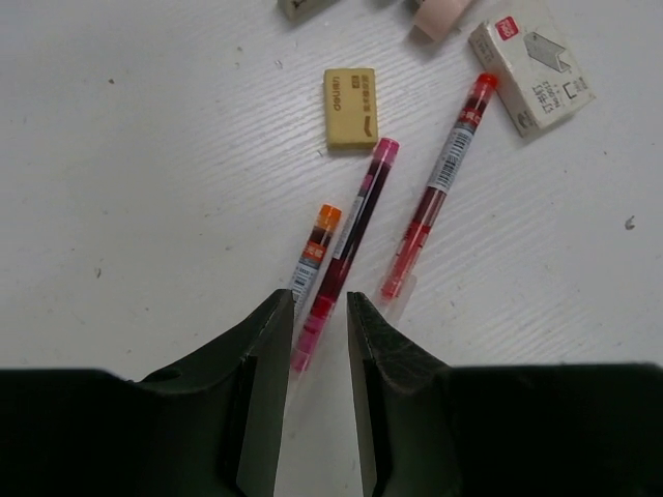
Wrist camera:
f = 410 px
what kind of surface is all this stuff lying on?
a whitish tabletop with small dark specks
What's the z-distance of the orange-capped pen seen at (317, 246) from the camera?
Approx. 0.179 metres
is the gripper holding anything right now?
it doesn't look like it's gripping anything, the black fingers are just open above the pen-like sticks.
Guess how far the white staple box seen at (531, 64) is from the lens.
Approx. 0.176 metres
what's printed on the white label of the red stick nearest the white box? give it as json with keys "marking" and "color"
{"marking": "barcode", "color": "black"}
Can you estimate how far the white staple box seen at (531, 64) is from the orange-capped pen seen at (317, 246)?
Approx. 0.123 metres
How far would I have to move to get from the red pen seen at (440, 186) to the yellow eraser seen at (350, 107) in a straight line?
Approx. 0.053 metres
